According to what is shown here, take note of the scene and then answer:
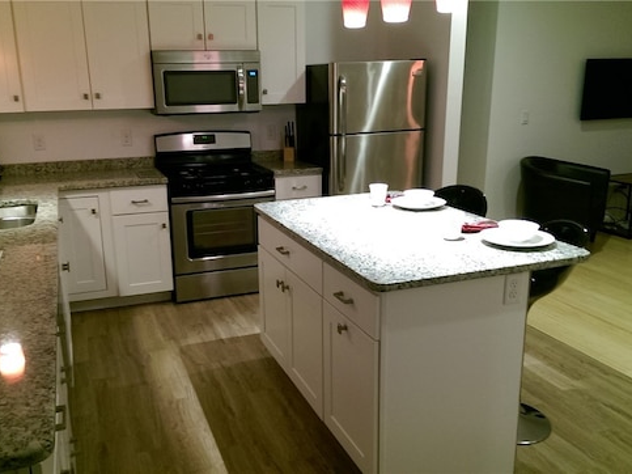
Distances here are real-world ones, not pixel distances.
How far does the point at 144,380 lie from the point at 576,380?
2224 mm

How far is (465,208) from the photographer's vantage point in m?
3.07

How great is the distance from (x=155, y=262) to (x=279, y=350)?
148 cm

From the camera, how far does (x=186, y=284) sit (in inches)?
156

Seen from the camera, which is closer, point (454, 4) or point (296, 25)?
point (454, 4)

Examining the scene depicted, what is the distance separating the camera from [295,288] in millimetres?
2489

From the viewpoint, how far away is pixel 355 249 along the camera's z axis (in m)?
2.07

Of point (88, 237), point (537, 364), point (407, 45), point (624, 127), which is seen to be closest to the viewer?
point (537, 364)

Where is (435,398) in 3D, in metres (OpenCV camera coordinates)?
(0.41, 0.55, 1.96)

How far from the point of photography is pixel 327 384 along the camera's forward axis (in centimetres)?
226

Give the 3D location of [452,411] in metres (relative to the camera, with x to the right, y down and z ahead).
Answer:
(0.47, 0.61, 2.00)

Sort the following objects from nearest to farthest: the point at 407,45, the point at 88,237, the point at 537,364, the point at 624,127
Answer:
the point at 537,364
the point at 88,237
the point at 407,45
the point at 624,127

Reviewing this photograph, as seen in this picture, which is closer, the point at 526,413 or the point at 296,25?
the point at 526,413

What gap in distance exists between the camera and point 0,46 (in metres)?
3.44

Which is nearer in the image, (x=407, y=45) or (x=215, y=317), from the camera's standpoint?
(x=215, y=317)

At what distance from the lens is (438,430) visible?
1995 mm

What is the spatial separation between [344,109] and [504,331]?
2.30 m

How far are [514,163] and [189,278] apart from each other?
327cm

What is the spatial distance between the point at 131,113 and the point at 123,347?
1.78 m

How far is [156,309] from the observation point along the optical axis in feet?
12.9

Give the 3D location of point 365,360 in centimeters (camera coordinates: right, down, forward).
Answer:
(17, 42, 191)

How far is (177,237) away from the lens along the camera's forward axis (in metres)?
3.86

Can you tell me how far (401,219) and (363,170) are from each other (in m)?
1.62
